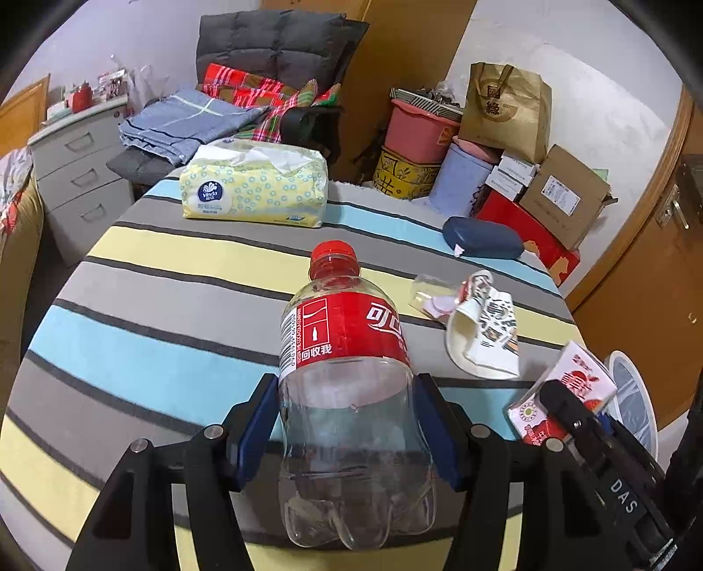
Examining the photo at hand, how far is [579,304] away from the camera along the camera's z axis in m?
0.752

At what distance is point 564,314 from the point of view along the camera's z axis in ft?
0.948

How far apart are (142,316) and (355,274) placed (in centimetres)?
14.0

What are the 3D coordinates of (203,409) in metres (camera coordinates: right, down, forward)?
(-0.075, 0.052, 0.119)

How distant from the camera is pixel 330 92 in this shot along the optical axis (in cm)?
46.9

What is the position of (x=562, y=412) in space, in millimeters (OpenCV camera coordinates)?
(127, 62, 115)

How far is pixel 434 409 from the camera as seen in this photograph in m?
0.088

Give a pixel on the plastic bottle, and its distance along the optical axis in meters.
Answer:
[347,395], 0.092 meters

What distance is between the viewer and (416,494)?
3.18 inches

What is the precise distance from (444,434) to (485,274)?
169 millimetres

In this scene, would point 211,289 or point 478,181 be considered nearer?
point 211,289

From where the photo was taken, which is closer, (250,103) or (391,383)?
(391,383)

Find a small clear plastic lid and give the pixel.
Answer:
[427,291]

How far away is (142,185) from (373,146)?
79.6cm

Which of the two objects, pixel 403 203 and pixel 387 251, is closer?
pixel 387 251

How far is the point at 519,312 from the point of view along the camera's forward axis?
0.253m

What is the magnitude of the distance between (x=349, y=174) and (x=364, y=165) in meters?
0.070

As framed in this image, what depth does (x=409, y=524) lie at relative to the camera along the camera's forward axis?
7.5 centimetres

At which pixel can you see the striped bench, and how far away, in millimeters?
(146, 317), 139 millimeters

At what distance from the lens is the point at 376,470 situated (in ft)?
0.264
